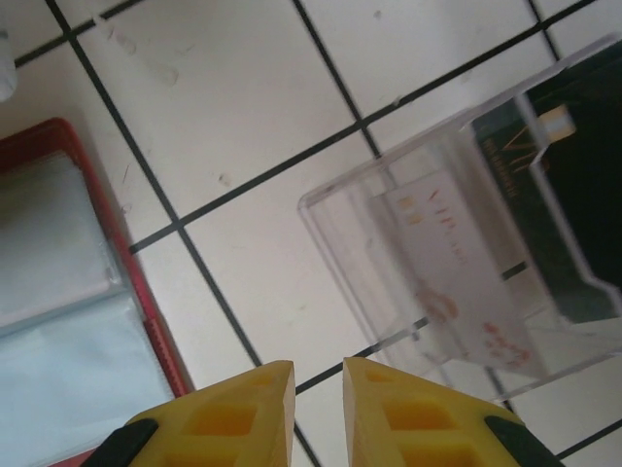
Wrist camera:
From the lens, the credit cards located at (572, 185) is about 5 in away.
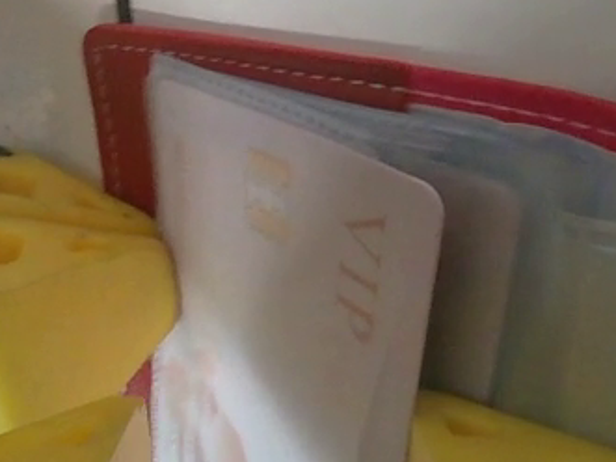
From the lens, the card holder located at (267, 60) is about 4 in away.
